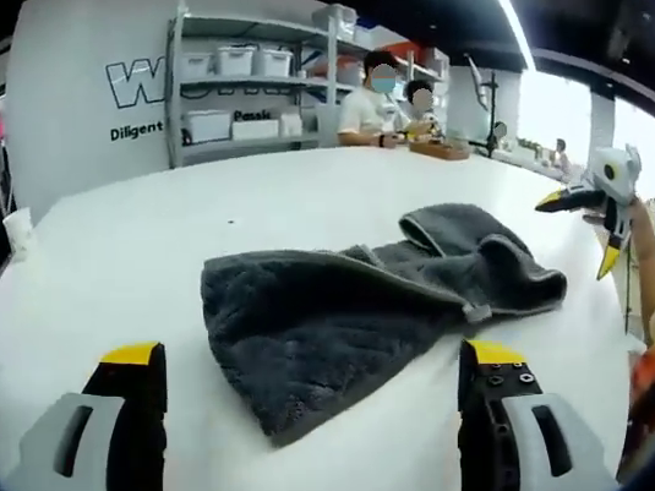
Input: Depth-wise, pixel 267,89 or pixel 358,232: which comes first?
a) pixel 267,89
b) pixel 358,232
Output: b
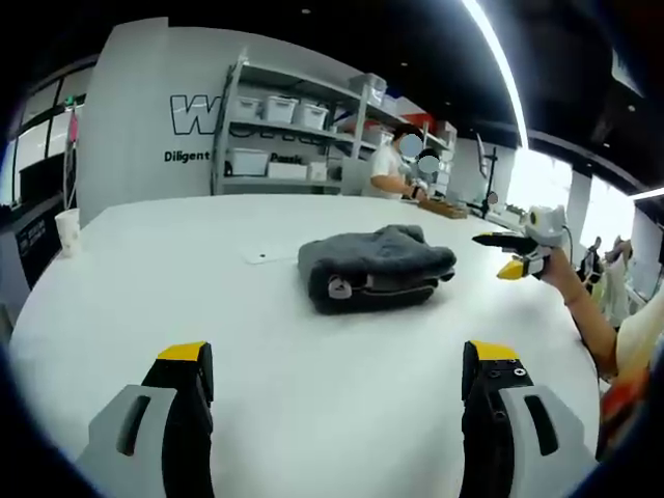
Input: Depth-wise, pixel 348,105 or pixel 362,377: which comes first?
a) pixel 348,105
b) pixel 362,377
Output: b
